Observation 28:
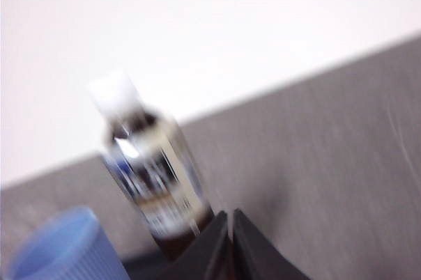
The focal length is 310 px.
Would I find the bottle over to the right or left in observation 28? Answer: left
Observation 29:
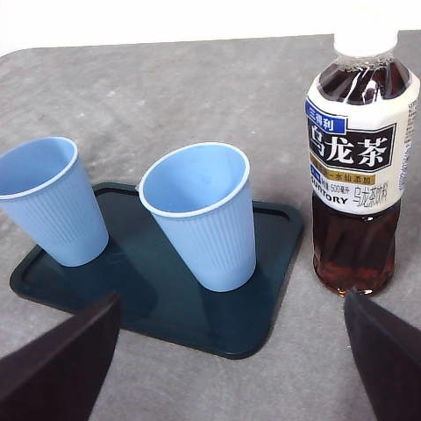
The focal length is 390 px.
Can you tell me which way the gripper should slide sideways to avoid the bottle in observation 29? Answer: left
